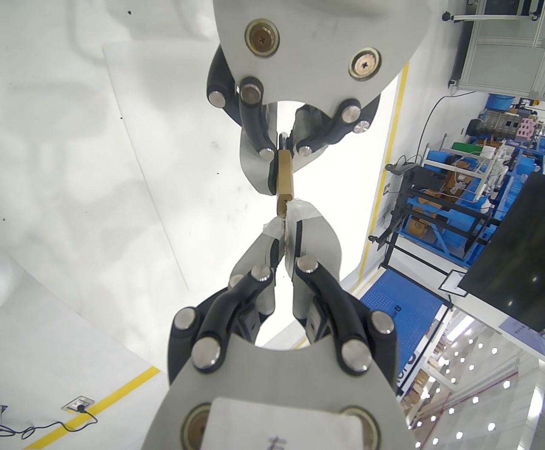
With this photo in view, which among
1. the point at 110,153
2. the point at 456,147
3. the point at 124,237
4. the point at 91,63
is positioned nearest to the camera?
the point at 91,63

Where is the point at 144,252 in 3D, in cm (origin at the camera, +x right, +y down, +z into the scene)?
(-15.3, 4.4, 22.7)

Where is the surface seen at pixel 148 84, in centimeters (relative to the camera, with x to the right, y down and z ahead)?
(-10.9, -11.1, 16.3)

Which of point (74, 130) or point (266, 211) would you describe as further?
point (266, 211)

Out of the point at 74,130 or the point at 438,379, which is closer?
the point at 74,130

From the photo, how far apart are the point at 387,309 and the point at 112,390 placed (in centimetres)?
326.4

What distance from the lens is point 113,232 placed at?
0.198 meters

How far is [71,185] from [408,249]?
3.544 meters

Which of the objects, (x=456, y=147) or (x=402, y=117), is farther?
(x=456, y=147)

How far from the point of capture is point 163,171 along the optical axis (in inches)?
7.88

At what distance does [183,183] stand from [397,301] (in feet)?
11.946

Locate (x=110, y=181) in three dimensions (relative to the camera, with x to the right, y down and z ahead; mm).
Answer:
(-154, -31, 178)

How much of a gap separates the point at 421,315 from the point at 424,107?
2.751 metres

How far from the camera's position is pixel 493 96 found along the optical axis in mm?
4005

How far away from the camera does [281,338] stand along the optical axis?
7.735ft

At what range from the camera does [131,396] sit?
4.015 feet

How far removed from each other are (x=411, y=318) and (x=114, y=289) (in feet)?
11.885

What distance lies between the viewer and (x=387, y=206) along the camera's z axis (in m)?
2.632

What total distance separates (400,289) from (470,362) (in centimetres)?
252.6

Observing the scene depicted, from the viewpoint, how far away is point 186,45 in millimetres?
166

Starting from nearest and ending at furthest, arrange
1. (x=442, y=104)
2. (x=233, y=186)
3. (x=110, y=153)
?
(x=110, y=153) → (x=233, y=186) → (x=442, y=104)

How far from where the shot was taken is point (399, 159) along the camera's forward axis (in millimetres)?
2279

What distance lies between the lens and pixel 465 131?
3869 mm
